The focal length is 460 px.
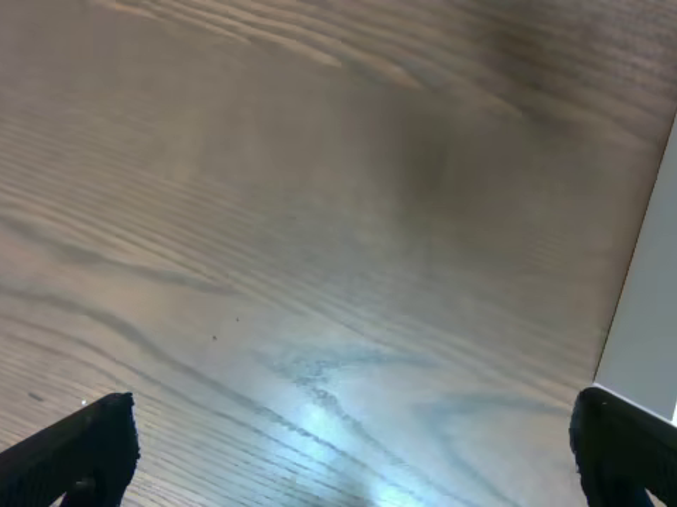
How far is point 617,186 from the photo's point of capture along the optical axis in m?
0.302

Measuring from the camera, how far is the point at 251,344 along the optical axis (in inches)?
12.99

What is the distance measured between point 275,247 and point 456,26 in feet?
0.668

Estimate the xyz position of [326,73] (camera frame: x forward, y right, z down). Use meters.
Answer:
(0.334, -0.009, -0.131)

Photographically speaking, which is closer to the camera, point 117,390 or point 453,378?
point 453,378

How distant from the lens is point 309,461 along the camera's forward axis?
319 mm

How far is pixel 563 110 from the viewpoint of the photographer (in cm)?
30.9

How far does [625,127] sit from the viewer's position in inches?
11.93

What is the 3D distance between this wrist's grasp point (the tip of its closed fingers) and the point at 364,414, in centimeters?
23.4

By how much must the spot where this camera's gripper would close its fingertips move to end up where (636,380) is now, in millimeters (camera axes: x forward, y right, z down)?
(148, 161, 35)

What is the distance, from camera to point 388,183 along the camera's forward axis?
32.3cm

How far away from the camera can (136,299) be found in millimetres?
345

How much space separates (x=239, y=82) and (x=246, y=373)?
0.707 ft

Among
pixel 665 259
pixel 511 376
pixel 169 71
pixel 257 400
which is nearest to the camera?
pixel 665 259

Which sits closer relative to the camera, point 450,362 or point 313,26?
point 450,362

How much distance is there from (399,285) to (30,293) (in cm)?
28.6

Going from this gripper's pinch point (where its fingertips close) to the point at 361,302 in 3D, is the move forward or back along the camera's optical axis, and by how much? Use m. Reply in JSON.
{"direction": "forward", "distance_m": 0.226}

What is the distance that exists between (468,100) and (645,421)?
28.2 centimetres

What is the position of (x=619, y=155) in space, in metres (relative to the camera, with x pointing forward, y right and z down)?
(0.302, 0.189, -0.066)

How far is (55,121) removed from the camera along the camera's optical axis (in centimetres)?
36.3

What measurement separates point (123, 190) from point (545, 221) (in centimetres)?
30.9

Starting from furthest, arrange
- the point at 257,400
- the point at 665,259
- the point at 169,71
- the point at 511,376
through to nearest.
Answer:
1. the point at 169,71
2. the point at 257,400
3. the point at 511,376
4. the point at 665,259

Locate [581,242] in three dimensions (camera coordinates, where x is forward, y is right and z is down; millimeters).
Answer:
(303, 163, -7)

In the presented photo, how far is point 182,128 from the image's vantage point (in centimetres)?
34.8

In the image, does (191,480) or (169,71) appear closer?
(191,480)

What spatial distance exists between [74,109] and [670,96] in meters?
0.435

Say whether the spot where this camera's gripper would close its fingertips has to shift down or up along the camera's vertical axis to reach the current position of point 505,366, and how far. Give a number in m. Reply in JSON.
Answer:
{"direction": "down", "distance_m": 0.042}
